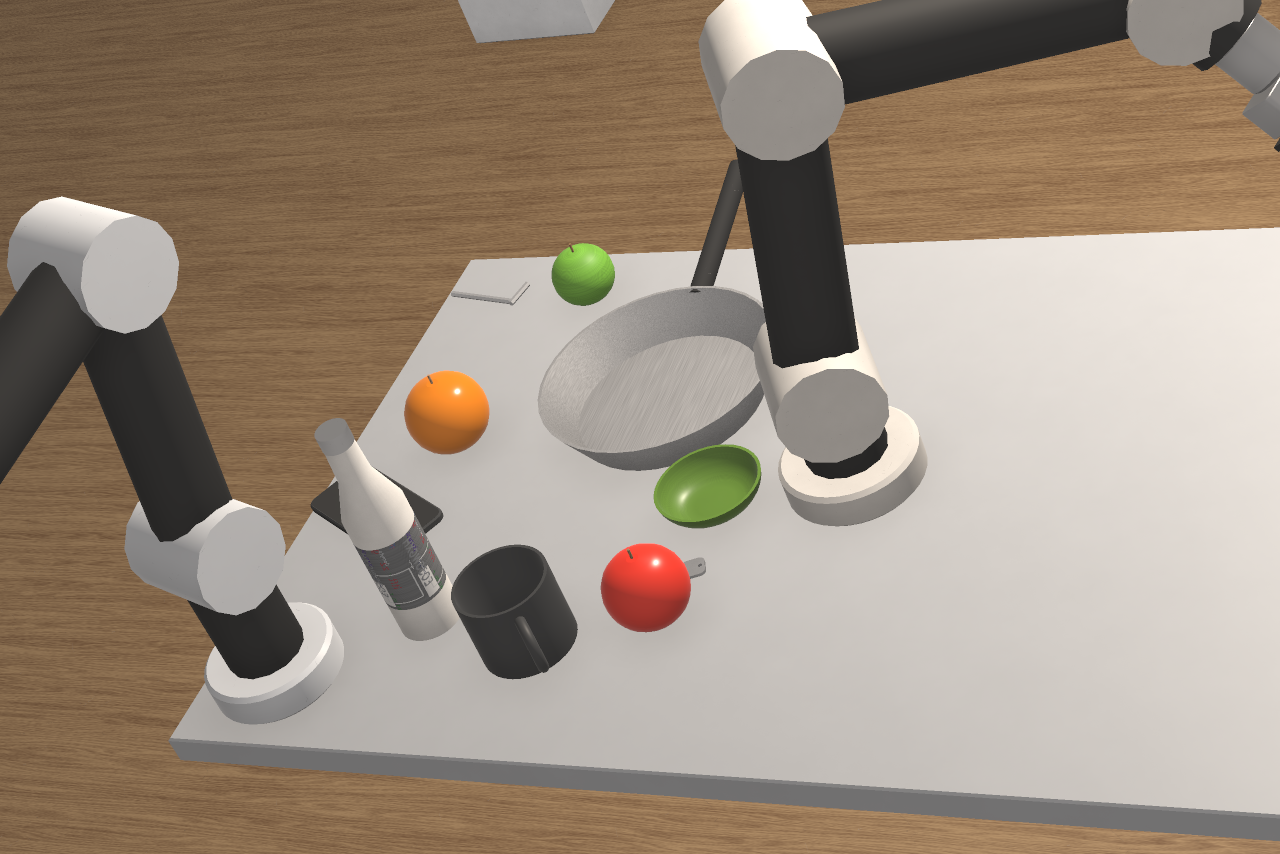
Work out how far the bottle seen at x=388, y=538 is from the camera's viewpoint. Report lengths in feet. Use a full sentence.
Relative to the camera, the bottle seen at x=388, y=538 sits at a depth of 7.6ft.
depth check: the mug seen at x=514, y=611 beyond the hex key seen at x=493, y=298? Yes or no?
no
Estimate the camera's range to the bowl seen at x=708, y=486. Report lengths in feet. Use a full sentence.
By my estimate, the bowl seen at x=708, y=486 is 7.9ft from the camera.
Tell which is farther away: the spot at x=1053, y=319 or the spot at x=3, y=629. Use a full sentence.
In terms of distance to the camera, between the spot at x=1053, y=319 and the spot at x=3, y=629 the larger belongs to the spot at x=3, y=629.
